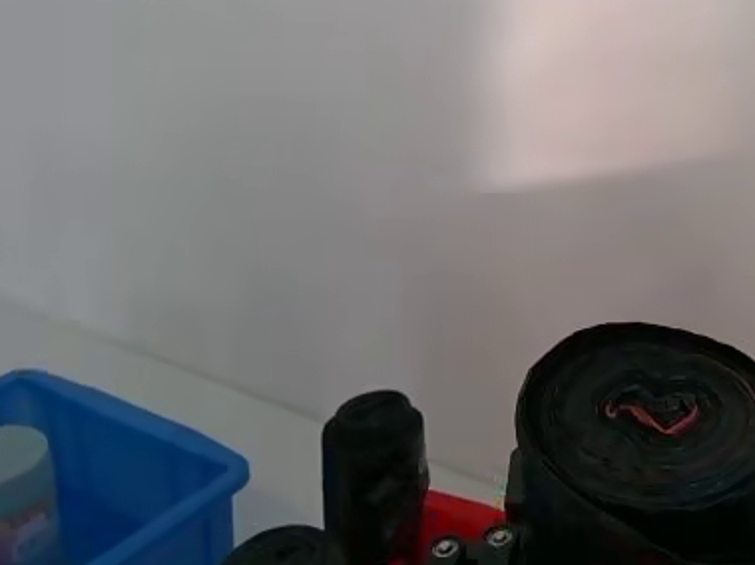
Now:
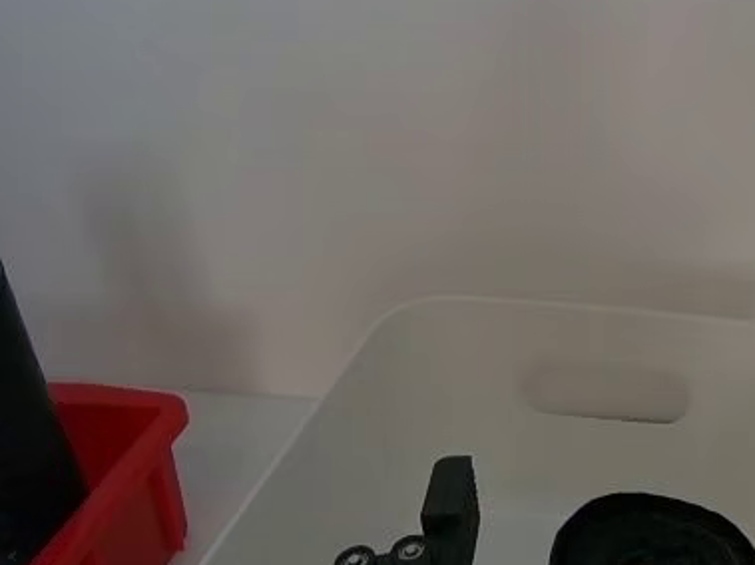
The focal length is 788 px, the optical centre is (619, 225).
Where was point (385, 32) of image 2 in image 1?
out of view
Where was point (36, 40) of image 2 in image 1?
[611, 216]
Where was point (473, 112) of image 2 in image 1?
out of view
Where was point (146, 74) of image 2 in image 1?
[699, 262]
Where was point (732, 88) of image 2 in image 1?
out of view
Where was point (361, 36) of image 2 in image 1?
out of view
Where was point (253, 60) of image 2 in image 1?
out of view
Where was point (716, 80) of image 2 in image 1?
out of view
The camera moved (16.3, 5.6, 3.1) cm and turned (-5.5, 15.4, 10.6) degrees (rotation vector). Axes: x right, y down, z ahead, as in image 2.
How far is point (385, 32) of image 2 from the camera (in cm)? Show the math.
In image 1: out of view, so can't triangulate
Depth by eye ≈ 36.9 cm
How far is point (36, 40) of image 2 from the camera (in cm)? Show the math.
In image 1: (611, 216)
Lens distortion: too large to triangulate
Depth by eye ≈ 38.0 cm
